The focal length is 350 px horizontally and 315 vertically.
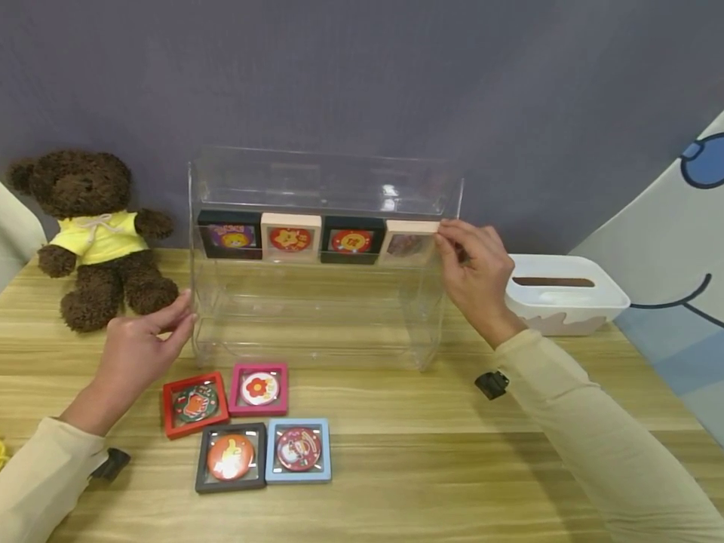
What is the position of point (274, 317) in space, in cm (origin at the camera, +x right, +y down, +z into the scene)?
(-13.6, 8.0, 53.9)

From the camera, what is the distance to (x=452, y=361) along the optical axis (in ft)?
1.759

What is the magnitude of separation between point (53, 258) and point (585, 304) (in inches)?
30.04

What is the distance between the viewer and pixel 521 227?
2.143 ft

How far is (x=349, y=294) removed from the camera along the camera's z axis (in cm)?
59.6

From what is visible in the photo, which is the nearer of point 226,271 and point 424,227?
point 424,227

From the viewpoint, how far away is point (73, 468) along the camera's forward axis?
10.52 inches

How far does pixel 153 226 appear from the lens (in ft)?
1.669

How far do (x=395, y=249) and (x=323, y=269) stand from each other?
0.194 m

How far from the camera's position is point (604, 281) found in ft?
1.995

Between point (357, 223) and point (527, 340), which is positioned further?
point (357, 223)

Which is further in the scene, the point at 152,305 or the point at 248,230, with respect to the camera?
the point at 152,305

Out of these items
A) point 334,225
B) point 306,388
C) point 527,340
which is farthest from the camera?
point 306,388

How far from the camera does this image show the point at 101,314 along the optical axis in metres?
0.444

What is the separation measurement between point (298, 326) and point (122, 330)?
0.845 ft

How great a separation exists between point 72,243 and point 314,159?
0.377 m

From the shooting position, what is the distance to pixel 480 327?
40.4cm

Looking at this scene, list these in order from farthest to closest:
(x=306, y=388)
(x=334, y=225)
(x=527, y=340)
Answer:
1. (x=306, y=388)
2. (x=334, y=225)
3. (x=527, y=340)

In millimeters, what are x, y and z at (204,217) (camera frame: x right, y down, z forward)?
(-182, -71, 391)

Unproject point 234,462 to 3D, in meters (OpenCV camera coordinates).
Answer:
(-0.138, 0.231, 0.367)

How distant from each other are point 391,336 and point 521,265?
24.5 cm

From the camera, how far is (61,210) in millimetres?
442

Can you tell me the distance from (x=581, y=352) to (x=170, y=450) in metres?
0.624
